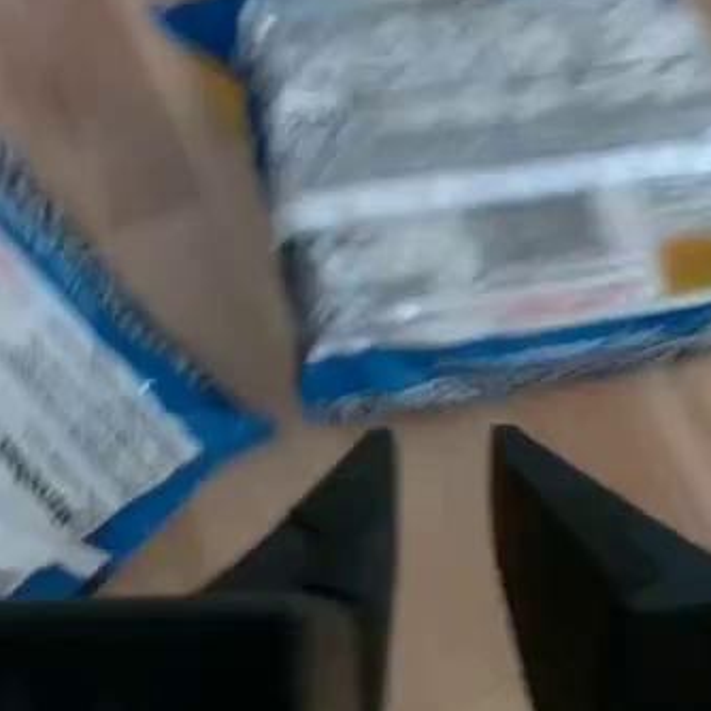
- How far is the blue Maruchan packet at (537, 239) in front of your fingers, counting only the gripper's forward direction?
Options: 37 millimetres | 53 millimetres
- 53 millimetres
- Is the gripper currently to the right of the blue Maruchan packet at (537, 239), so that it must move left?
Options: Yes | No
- No
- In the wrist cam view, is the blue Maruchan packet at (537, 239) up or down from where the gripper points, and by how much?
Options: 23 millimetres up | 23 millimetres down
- 23 millimetres up
